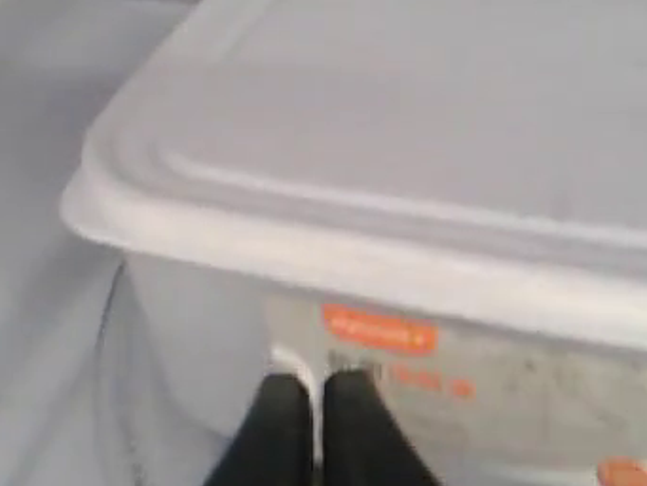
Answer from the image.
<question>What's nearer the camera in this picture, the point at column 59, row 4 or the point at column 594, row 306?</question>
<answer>The point at column 594, row 306</answer>
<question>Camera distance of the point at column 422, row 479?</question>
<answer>9.0 cm</answer>
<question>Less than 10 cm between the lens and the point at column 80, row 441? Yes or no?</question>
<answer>No</answer>
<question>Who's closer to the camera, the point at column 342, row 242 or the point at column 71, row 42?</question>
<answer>The point at column 342, row 242</answer>
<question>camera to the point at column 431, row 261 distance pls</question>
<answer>13.5 cm</answer>
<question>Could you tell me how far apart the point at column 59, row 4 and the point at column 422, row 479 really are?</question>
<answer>23.9 cm</answer>
